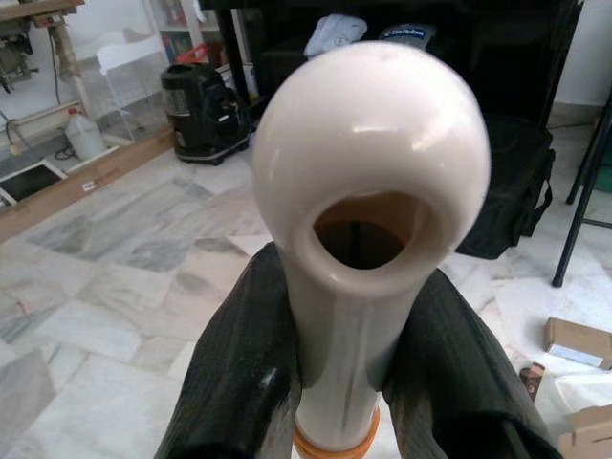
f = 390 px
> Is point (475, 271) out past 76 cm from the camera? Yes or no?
yes
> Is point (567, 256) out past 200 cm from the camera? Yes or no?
no
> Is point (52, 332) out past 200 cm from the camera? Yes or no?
no
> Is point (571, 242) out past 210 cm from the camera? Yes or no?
no
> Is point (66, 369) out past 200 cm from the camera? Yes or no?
no
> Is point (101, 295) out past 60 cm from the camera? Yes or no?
yes
